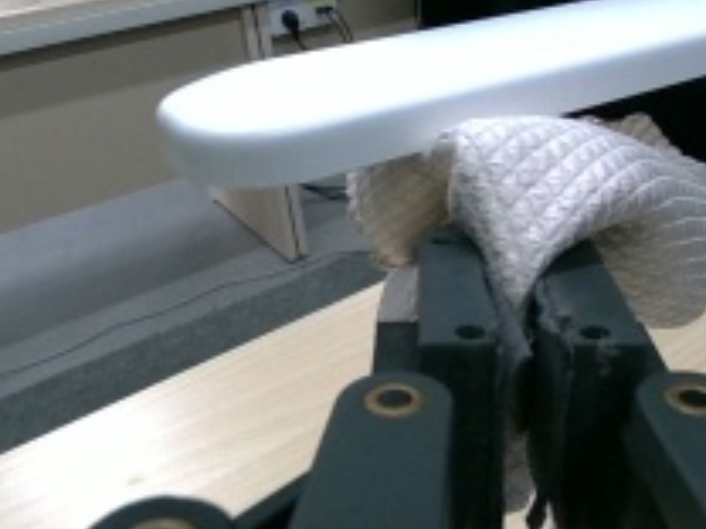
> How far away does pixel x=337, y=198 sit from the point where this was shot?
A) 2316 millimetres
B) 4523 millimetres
A) 2316 millimetres
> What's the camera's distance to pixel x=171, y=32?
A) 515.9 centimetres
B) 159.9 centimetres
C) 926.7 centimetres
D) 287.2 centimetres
B) 159.9 centimetres
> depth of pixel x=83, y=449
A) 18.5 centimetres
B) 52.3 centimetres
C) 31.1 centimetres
B) 52.3 centimetres
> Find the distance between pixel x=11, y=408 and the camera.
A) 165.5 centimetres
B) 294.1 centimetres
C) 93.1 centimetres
A) 165.5 centimetres
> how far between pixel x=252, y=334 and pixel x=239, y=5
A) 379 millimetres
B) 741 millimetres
B) 741 millimetres
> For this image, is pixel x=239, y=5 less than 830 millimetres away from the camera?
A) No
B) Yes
A) No
